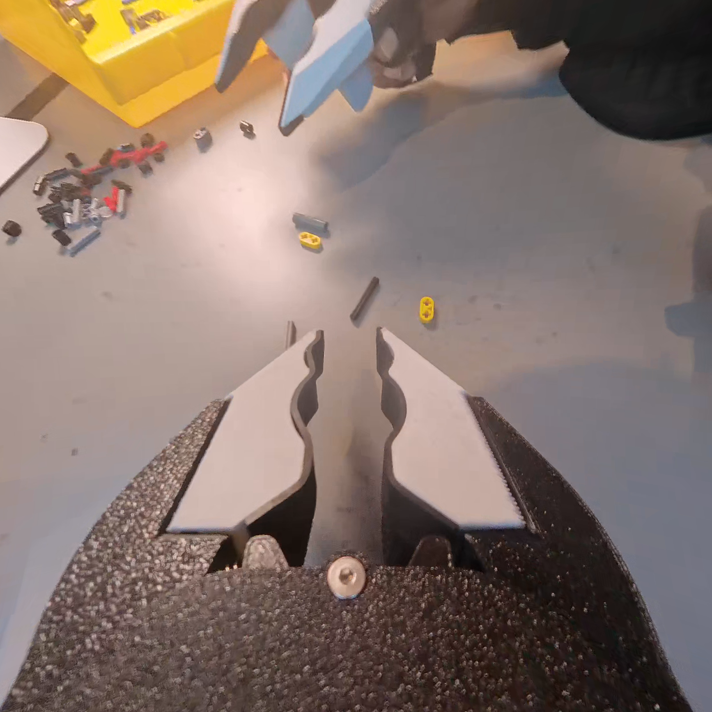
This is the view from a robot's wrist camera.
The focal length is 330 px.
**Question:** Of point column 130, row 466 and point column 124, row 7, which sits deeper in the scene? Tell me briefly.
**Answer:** That's point column 124, row 7.

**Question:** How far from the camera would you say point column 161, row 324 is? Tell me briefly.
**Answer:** 19.9 centimetres.

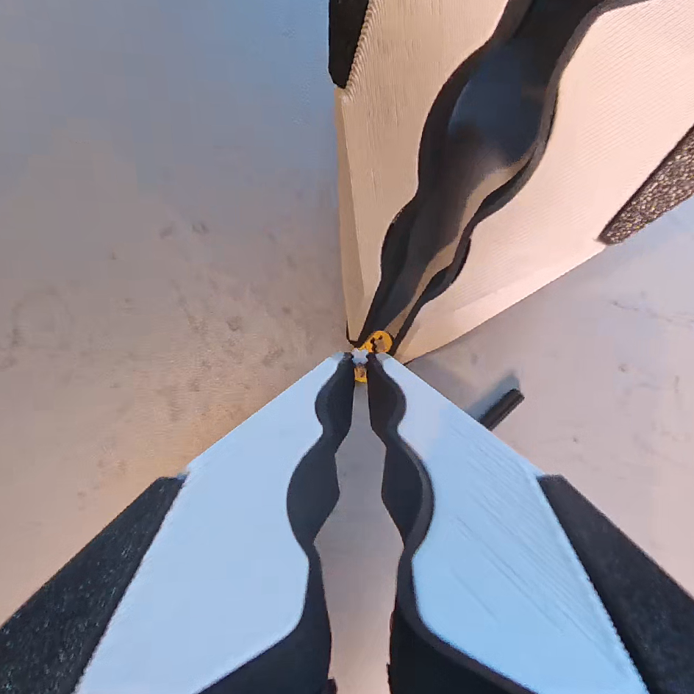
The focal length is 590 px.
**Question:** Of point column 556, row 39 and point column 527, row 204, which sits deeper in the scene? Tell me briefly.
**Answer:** That's point column 556, row 39.

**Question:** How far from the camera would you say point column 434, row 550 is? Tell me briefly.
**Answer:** 7.9 centimetres.

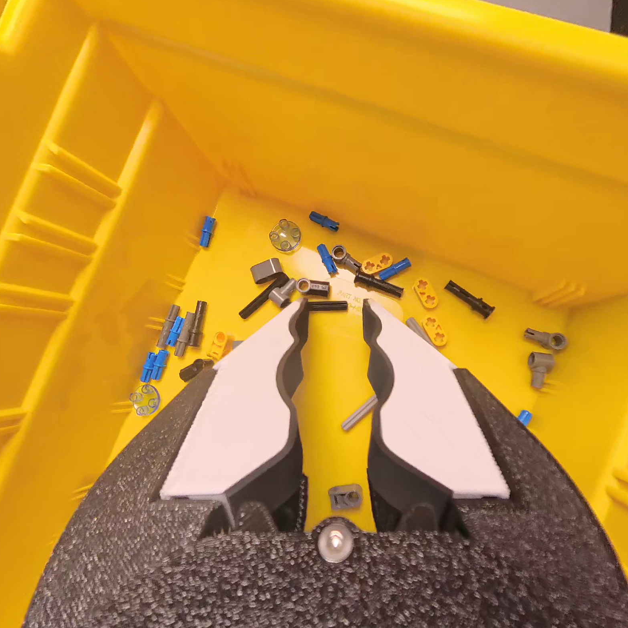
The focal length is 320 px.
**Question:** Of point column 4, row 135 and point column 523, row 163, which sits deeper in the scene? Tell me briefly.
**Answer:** That's point column 4, row 135.

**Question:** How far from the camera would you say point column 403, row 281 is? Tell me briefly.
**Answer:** 15.5 centimetres.

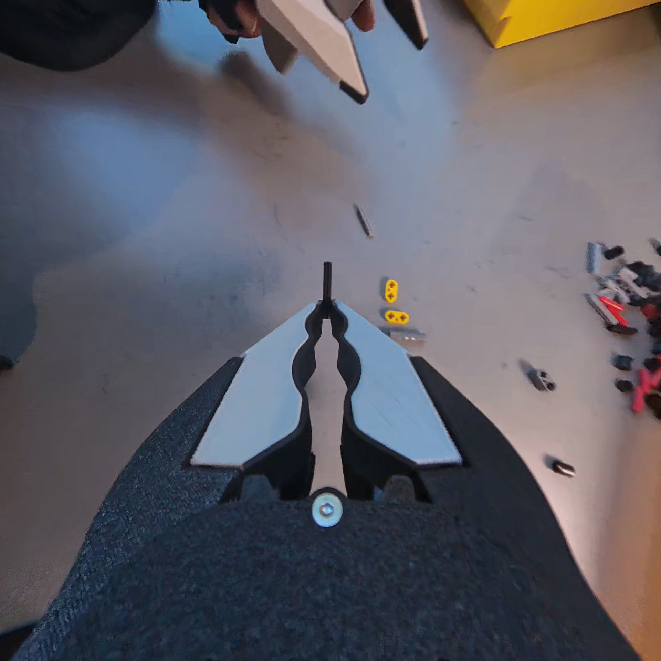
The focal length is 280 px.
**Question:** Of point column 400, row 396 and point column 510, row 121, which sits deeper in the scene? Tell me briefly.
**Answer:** That's point column 510, row 121.

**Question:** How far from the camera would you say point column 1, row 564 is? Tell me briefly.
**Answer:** 14.7 centimetres.

